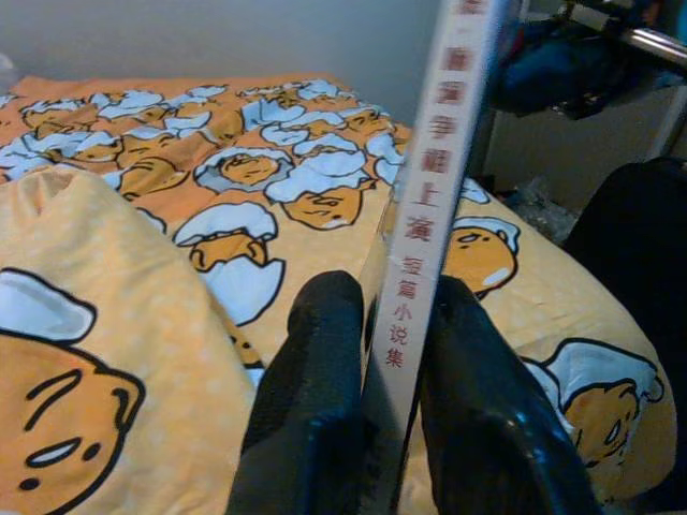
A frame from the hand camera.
Input: In three-dimensional space, how far apart are the spot at pixel (126, 420) and the spot at pixel (423, 220)? A rough figure will do.
Output: 33 centimetres
Input: In three-dimensional space, how far apart are the spot at pixel (670, 418) and the spot at pixel (102, 144)? A rough figure will do.
Output: 104 centimetres
Input: In three-dimensional space, how far apart are the spot at pixel (157, 190) and the spot at pixel (125, 435)? A rough figure will do.
Output: 45 centimetres
